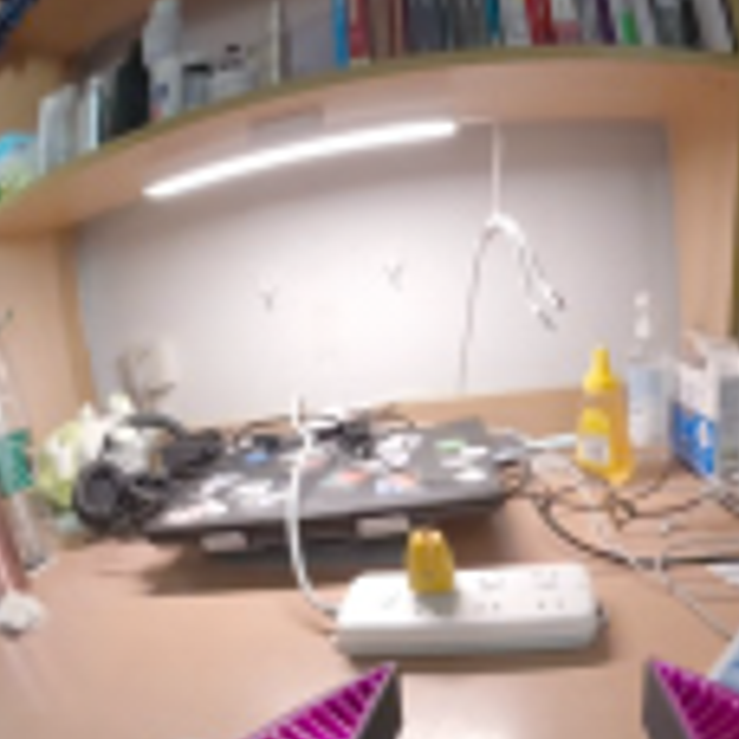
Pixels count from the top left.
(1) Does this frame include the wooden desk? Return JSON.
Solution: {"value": true}
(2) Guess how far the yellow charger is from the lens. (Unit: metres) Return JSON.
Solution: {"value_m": 0.372}
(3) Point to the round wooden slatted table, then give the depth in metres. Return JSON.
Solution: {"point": null, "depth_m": null}
